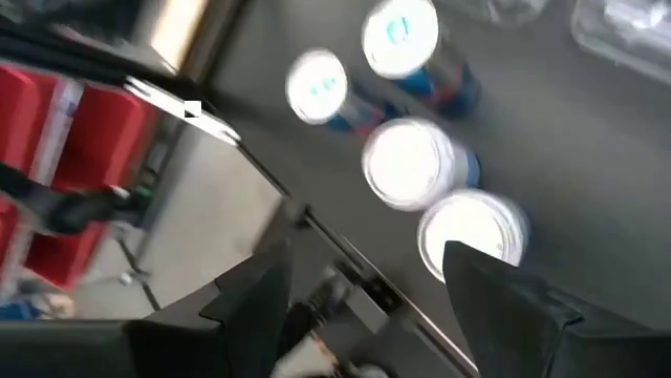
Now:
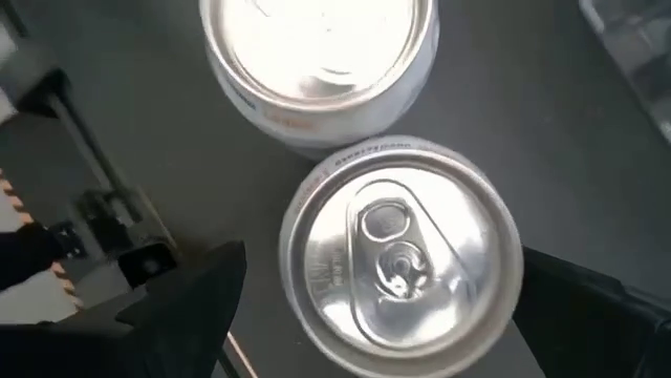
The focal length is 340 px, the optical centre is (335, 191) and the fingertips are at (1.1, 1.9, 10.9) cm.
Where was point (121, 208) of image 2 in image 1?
[352, 263]
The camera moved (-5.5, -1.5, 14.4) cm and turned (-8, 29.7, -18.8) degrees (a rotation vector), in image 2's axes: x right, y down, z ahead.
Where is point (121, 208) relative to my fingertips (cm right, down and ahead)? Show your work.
Match in image 1: (352, 263)
Lens distortion: small, but the point shifts too little to triangulate reliably
Estimated depth ≈ 20.6 cm
Right of the camera = (x − centre x) × depth ÷ focal length = (121 − 335) × 20.6 ÷ 340 = -13.0 cm
Down from the camera = (y − centre y) × depth ÷ focal length = (208 − 191) × 20.6 ÷ 340 = 1.0 cm
From the fingertips = (right, down, depth) − fingertips = (-13.0, 1.0, 20.6) − (1.1, 1.9, 10.9) = (-14.1, -0.9, 9.7) cm
If I closed now, would that point be between the fingertips? no
